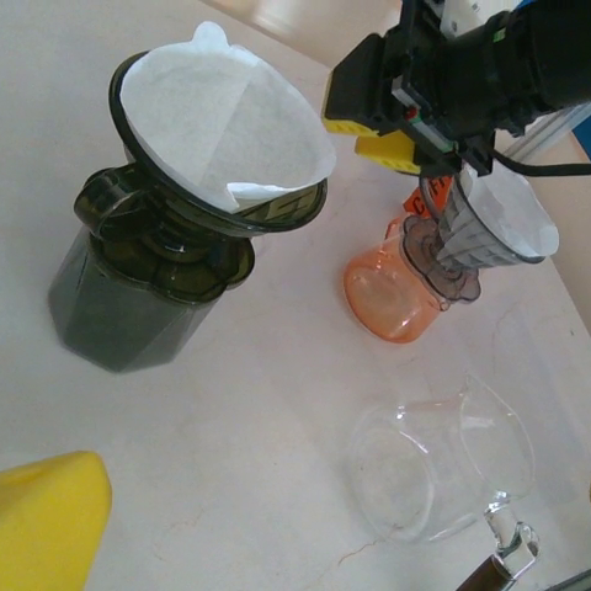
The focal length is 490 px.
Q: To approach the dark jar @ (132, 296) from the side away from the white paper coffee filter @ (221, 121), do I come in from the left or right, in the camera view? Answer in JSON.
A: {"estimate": "left"}
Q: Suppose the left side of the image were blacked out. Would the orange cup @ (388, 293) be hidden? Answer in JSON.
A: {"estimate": "no"}
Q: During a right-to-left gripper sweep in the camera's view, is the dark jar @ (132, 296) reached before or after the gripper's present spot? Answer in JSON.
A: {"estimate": "after"}
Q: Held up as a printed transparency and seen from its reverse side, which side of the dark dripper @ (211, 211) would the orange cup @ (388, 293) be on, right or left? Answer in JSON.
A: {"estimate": "left"}
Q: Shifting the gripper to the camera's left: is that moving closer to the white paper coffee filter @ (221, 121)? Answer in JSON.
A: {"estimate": "yes"}
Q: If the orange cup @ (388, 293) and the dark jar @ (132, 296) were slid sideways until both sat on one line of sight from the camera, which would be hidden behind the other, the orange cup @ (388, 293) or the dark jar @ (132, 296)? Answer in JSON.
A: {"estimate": "the orange cup"}
